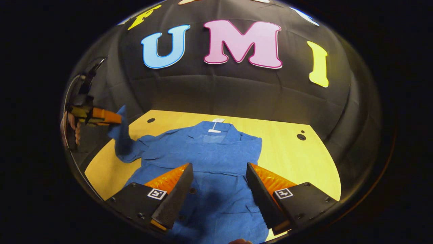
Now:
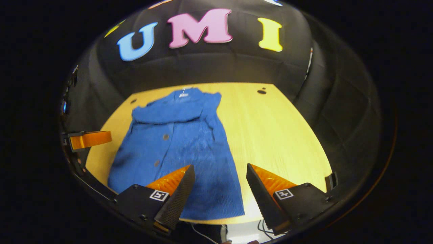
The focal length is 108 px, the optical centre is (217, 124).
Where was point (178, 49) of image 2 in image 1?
[213, 67]
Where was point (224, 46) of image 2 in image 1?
[271, 73]
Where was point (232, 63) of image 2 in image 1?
[276, 98]
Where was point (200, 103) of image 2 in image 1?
[237, 150]
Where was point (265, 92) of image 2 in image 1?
[304, 137]
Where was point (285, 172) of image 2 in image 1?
out of view
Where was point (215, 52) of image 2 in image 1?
[260, 81]
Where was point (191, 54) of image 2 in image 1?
[230, 77]
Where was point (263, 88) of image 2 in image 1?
[302, 132]
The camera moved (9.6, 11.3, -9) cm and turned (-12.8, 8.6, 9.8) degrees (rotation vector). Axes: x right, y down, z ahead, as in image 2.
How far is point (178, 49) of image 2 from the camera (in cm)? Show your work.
In image 1: (213, 67)
Lens distortion: too large to triangulate
Depth by eye ≈ 44.3 cm
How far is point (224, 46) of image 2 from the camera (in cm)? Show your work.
In image 1: (271, 73)
Lens distortion: too large to triangulate
Depth by eye ≈ 43.7 cm
